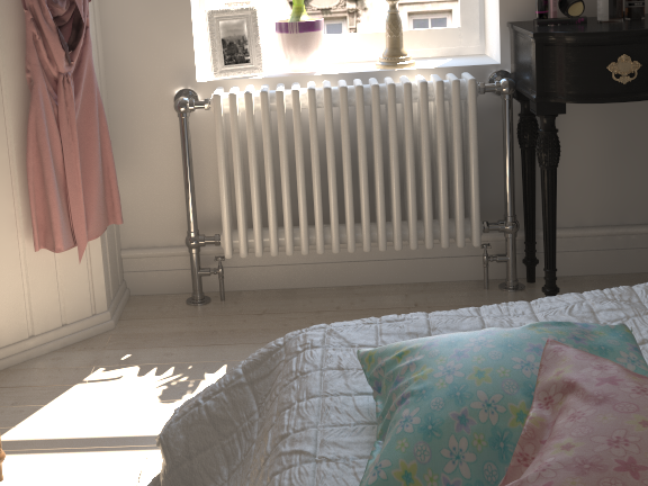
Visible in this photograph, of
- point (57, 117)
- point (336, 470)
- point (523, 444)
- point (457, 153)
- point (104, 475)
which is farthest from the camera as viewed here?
point (457, 153)

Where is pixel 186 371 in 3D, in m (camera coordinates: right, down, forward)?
(-0.37, 0.34, 2.70)

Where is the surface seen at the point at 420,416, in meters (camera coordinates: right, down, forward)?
(0.10, 0.18, 1.12)

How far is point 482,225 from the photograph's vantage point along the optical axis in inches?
123

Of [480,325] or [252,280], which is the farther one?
[252,280]

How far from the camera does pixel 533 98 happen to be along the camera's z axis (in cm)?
277

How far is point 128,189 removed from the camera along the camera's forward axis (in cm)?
318

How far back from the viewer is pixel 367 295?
10.5 feet

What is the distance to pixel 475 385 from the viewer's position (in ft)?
3.72

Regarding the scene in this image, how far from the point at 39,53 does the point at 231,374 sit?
134 centimetres

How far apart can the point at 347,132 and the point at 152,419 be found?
104 centimetres

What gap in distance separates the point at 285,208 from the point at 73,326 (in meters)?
0.72

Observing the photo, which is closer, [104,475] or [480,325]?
[480,325]

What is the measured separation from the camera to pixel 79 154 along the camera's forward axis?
2.74 meters

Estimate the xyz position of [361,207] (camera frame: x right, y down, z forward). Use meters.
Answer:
(0.11, -0.11, 3.05)

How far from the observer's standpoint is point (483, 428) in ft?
3.58

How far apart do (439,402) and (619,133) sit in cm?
224

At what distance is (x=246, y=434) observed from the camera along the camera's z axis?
1568mm

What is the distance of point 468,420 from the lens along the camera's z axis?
3.61ft

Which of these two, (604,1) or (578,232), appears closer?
(604,1)

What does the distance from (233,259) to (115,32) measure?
83cm

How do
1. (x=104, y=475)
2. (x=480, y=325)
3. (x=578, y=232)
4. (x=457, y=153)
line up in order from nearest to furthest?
(x=480, y=325) < (x=104, y=475) < (x=457, y=153) < (x=578, y=232)

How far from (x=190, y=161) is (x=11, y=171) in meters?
0.58
